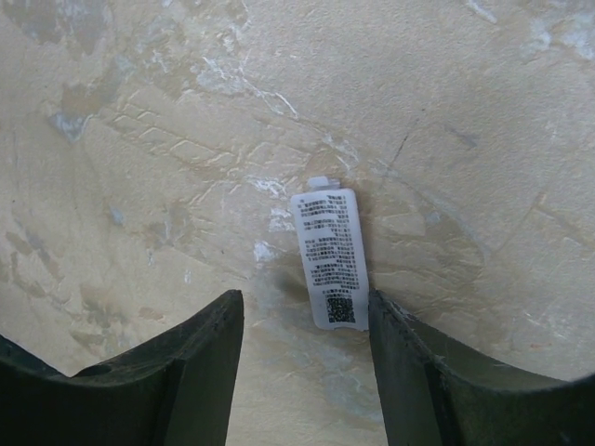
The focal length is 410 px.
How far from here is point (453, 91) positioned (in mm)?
126

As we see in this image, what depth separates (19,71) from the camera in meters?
0.193

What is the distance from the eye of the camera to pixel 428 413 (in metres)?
0.071

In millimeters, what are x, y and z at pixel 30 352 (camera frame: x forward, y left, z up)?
(238, 157, -76)

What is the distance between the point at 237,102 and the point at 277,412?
0.134 metres

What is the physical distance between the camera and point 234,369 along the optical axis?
127mm

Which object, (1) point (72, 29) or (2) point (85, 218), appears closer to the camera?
(1) point (72, 29)

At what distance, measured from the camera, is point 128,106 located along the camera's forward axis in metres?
0.174

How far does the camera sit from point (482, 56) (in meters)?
0.121

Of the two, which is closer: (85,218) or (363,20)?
(363,20)

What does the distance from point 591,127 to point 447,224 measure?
0.163 feet

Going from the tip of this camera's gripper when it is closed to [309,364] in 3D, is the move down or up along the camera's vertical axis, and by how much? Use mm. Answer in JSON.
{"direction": "down", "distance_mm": 31}

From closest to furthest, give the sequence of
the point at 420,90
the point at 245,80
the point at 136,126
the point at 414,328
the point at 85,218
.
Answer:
1. the point at 414,328
2. the point at 420,90
3. the point at 245,80
4. the point at 136,126
5. the point at 85,218

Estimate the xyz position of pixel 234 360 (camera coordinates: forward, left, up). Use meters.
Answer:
(0.127, 0.020, -0.043)

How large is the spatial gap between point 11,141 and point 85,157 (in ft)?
0.162

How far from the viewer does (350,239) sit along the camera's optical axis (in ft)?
0.471

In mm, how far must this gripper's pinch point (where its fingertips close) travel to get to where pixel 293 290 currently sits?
16

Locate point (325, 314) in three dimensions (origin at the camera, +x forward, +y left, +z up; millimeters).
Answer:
(157, -11, -36)

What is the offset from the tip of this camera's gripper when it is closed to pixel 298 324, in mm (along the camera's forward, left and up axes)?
(18, 2, -14)

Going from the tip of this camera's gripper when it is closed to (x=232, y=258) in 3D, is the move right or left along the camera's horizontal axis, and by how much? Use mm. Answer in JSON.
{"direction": "left", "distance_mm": 30}

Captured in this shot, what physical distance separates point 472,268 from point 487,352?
0.104 feet

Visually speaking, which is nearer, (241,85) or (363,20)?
(363,20)

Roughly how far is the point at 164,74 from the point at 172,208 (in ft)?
0.180

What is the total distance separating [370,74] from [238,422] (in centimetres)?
16.3

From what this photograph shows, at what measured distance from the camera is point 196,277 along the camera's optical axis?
7.10 inches

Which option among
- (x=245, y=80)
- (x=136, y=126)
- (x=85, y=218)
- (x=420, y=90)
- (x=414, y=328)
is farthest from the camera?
(x=85, y=218)

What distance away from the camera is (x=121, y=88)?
0.568 ft
